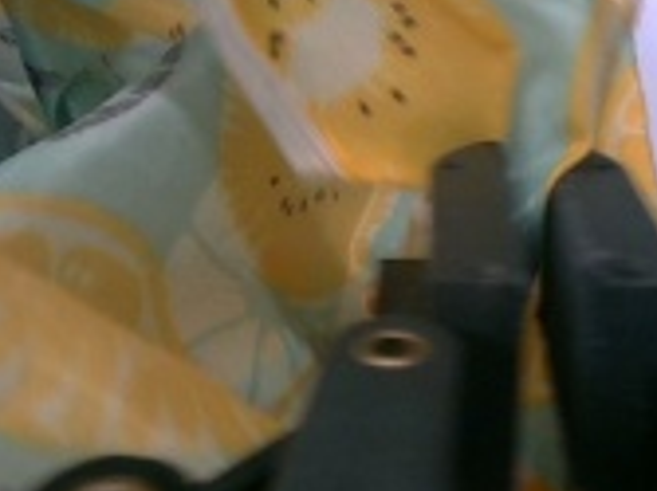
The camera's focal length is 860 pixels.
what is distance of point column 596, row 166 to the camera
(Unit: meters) Around 0.093 meters.
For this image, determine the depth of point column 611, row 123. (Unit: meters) Looks like 0.102 meters.
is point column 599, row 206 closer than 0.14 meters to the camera yes
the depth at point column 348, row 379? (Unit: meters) I'd estimate 0.067 meters.
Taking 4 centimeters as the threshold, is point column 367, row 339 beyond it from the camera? yes
